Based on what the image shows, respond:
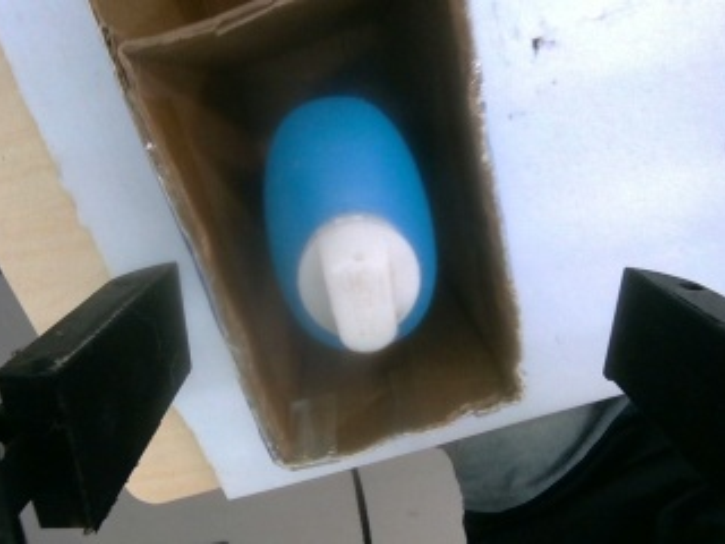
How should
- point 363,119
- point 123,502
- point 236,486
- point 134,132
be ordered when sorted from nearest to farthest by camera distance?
point 363,119
point 134,132
point 236,486
point 123,502

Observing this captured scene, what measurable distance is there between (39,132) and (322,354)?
0.234m

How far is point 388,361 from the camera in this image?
0.706 ft

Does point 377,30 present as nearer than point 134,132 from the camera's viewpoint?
Yes

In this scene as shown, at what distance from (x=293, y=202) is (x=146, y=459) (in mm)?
318

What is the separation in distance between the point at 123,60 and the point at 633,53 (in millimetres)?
287

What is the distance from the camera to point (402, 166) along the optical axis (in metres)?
0.151

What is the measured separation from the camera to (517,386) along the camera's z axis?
0.177m

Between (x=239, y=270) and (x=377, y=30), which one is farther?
(x=377, y=30)

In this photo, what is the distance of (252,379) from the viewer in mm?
170

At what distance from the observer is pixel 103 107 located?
295 mm

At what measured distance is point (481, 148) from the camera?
5.93 inches

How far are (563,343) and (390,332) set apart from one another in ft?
0.858

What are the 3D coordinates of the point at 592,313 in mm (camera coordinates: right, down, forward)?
(161, 29, 348)

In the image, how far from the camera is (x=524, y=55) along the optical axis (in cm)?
29.3

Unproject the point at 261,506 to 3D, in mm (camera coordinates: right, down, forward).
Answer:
(-245, 569, 1182)

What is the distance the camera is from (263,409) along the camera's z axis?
6.86 inches

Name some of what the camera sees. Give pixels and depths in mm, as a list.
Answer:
- white flip-style cap (359, 277): 126 mm
